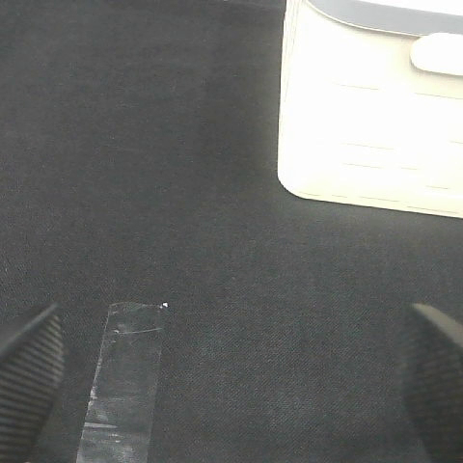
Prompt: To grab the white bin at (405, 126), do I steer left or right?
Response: right

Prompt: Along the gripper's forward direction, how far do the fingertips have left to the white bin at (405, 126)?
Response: 27.3 cm

